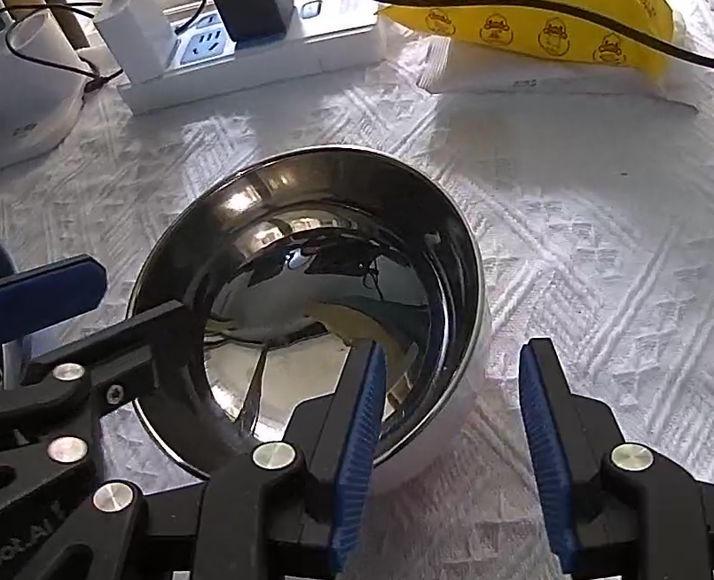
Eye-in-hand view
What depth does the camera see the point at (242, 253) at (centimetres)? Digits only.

19.5

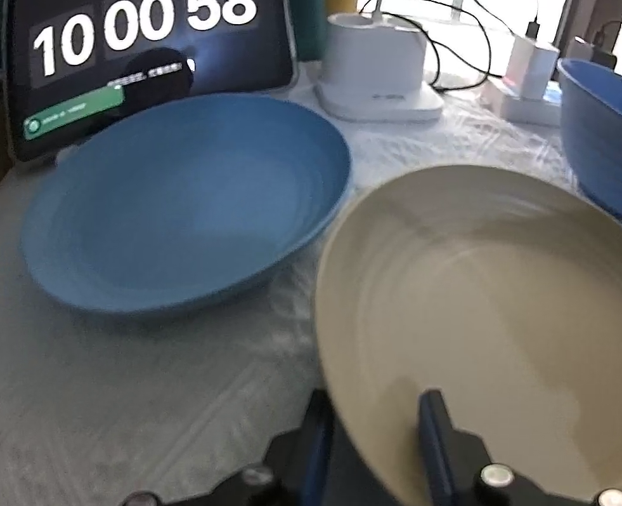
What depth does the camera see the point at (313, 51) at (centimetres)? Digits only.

36.0

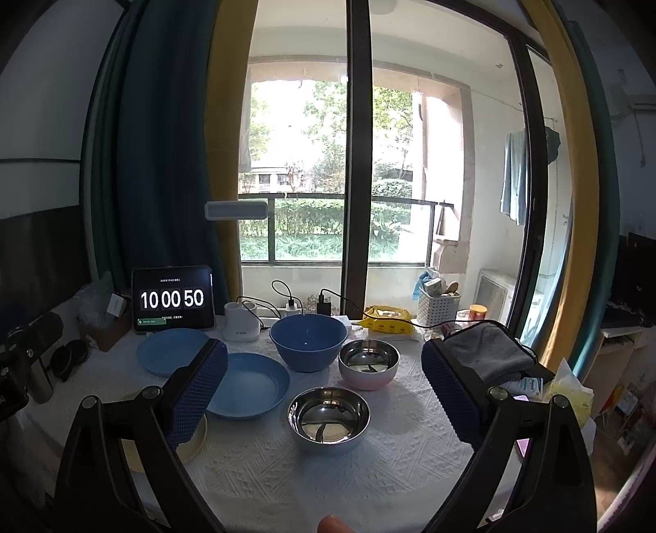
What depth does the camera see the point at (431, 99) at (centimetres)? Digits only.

167.0

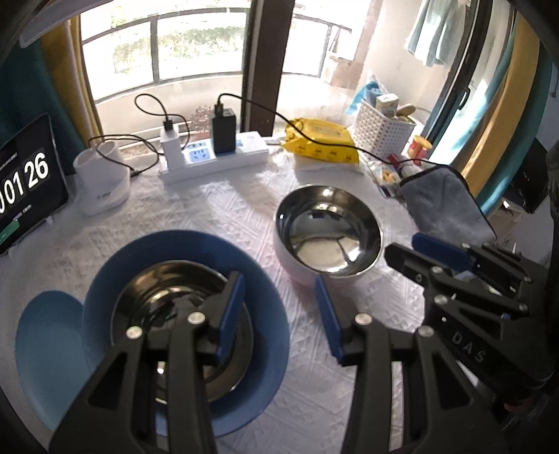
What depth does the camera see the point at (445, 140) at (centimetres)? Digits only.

76.3

